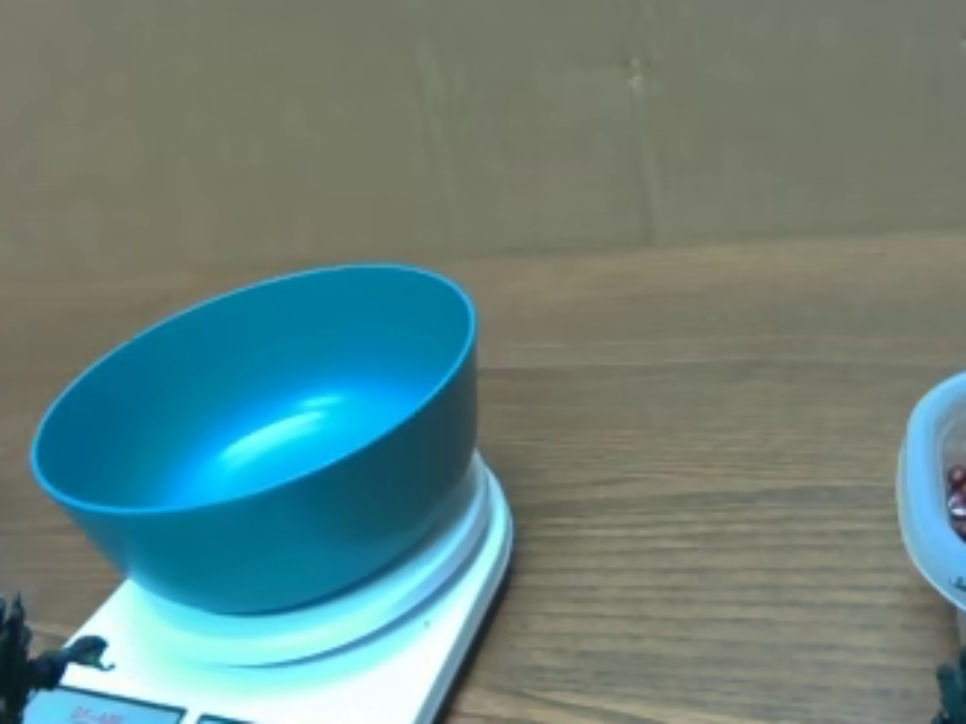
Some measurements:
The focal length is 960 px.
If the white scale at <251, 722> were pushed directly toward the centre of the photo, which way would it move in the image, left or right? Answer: right
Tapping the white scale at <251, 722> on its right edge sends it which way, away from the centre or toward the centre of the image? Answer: away from the centre
